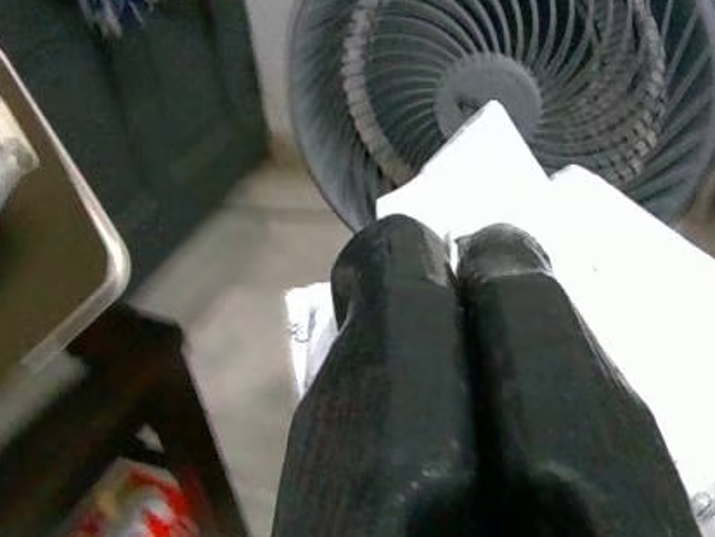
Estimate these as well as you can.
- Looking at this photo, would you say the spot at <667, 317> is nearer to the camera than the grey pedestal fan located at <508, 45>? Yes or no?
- Yes
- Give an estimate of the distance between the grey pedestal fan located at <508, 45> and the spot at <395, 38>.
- 66 millimetres
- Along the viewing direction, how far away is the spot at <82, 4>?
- 1031 millimetres
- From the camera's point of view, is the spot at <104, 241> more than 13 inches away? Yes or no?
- Yes
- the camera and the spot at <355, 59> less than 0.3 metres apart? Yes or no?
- No
